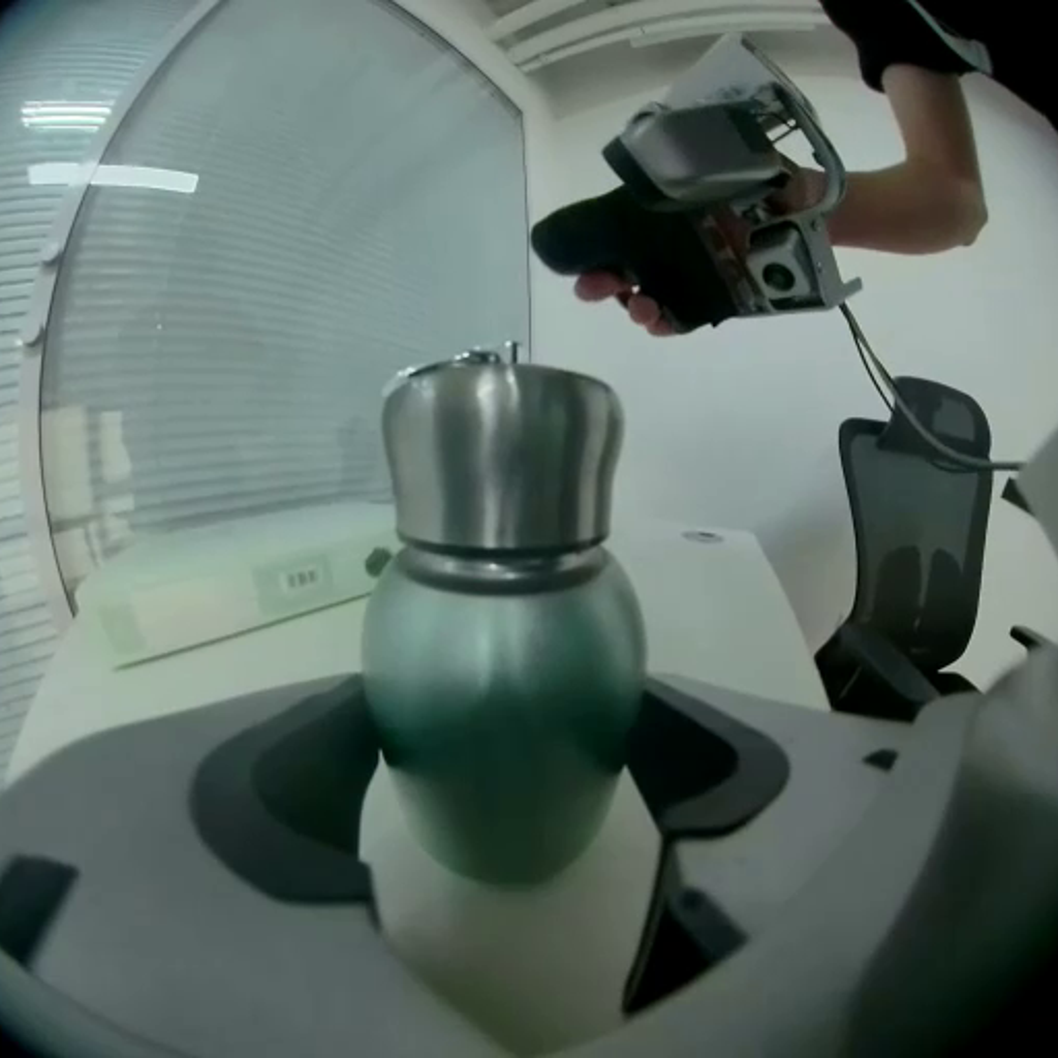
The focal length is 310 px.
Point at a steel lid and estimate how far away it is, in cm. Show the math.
Location: (501, 455)
Edges: (503, 356), (503, 556)
Apparent span = 556 - 356 = 200 px
Actual span ≈ 4.5 cm
Depth = focal length * actual span / apparent span = 310 * 4.5 / 200 = 7.0 cm
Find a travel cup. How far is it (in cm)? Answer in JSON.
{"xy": [505, 703], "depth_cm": 6.8}
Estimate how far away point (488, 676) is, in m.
0.068
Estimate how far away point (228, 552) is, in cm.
19.7
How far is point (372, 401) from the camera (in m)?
0.532
